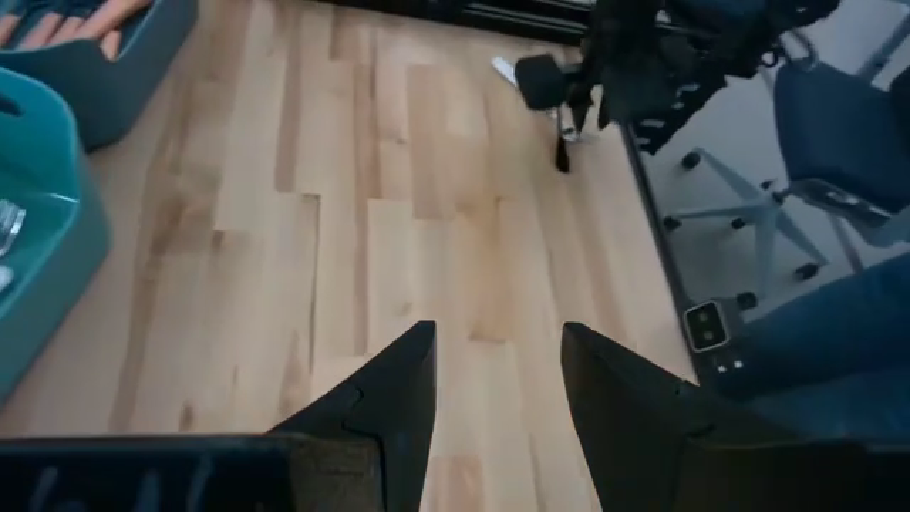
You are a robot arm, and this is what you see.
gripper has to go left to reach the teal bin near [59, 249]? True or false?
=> True.
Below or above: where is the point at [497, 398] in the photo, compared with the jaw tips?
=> Below.
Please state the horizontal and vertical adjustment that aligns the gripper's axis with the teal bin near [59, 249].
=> Left 263 mm and down 36 mm.
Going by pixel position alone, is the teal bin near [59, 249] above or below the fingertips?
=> Above.
